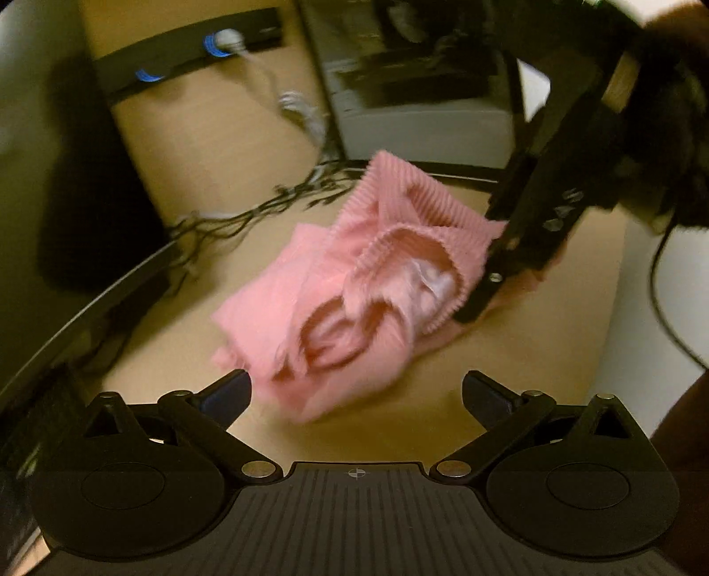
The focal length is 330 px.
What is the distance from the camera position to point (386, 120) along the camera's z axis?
48.6 cm

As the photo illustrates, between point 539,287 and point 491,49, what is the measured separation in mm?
292

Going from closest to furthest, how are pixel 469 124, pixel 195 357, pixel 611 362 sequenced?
pixel 611 362, pixel 195 357, pixel 469 124

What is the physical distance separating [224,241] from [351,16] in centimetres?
42.4

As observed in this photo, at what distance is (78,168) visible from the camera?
0.214 metres

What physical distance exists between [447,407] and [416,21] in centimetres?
47.1

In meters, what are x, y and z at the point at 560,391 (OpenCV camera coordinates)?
(0.148, 0.072, 0.197)

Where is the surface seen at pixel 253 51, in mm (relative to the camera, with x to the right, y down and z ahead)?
(-173, -416, 458)

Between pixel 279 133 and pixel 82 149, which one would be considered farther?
pixel 279 133

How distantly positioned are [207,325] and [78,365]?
8.38 inches

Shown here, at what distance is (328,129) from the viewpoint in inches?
23.13

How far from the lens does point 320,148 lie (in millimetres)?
620

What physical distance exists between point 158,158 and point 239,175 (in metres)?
0.148

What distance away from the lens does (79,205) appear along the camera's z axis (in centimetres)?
22.5

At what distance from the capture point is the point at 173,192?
0.458m

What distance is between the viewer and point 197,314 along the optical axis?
1.259 feet

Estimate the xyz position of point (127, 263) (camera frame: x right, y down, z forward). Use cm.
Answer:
(-21.8, -2.5, 27.2)

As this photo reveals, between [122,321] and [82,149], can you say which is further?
[122,321]

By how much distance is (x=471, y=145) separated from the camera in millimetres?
412

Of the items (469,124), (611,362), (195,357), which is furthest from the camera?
(469,124)

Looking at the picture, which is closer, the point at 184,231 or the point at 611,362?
the point at 611,362

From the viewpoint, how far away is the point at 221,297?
15.64 inches

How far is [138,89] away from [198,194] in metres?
0.209
